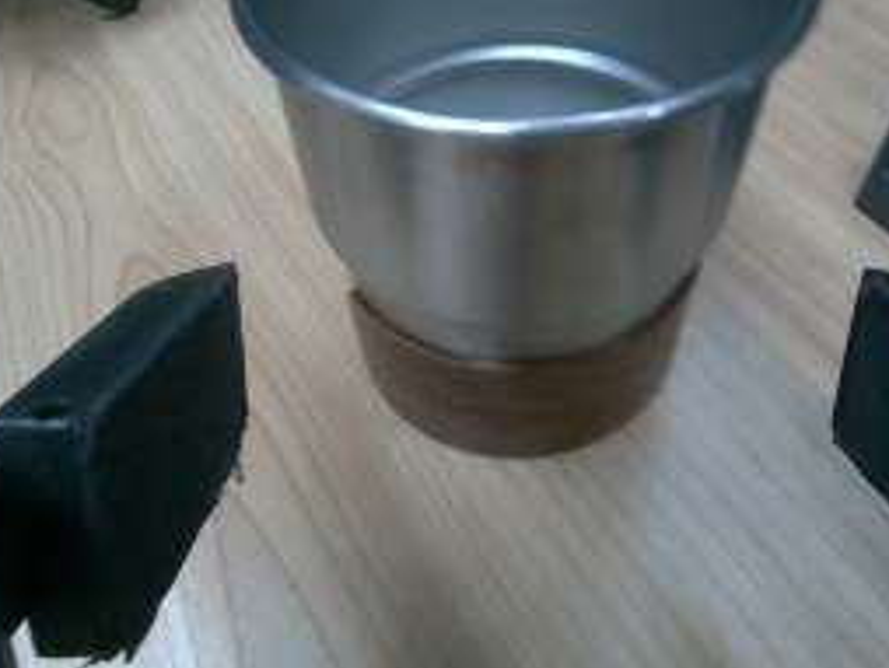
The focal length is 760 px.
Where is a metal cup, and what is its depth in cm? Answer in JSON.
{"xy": [523, 19], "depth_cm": 14.6}
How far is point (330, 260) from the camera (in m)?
0.180
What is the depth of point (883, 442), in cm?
8.5
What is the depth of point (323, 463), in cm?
14.7
